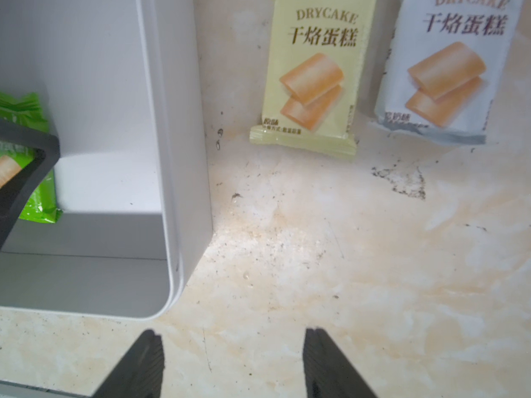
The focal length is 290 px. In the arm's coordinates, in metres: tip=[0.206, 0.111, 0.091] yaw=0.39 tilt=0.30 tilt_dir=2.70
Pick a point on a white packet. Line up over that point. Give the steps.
White packet: pixel (450, 33)
Going straight down, the gripper lands at: (265, 223)
Offset right in the picture ~ 0.078 m
Offset up in the picture ~ 0.095 m
Picture right, in the arm's axes = (cos(yaw), sin(yaw)) = (cos(0.39), sin(0.39)) = (0.925, 0.380)
Picture up, in the arm's axes = (-sin(yaw), cos(yaw)) = (-0.380, 0.925)
Move = offset right * picture right + offset up * picture up = 0.078 * (0.925, 0.380) + 0.095 * (-0.380, 0.925) = (0.036, 0.118) m
New position = tip + move = (0.206, 0.111) + (0.036, 0.118) = (0.242, 0.229) m
Length of the move = sqrt(0.036**2 + 0.118**2) = 0.123 m
Lined up already (within 0.02 m)? 0.123 >= 0.02, so no
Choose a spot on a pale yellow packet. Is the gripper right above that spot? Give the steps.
Pale yellow packet: pixel (317, 52)
Going straight down, the gripper lands at: (265, 223)
Offset right in the picture ~ 0.023 m
Offset up in the picture ~ 0.089 m
Picture right, in the arm's axes = (cos(yaw), sin(yaw)) = (cos(0.39), sin(0.39)) = (0.925, 0.380)
Picture up, in the arm's axes = (-sin(yaw), cos(yaw)) = (-0.380, 0.925)
Move = offset right * picture right + offset up * picture up = 0.023 * (0.925, 0.380) + 0.089 * (-0.380, 0.925) = (-0.013, 0.091) m
New position = tip + move = (0.206, 0.111) + (-0.013, 0.091) = (0.193, 0.202) m
Length of the move = sqrt((-0.013)**2 + 0.091**2) = 0.092 m
Lined up (within 0.02 m)? 0.092 >= 0.02, so no
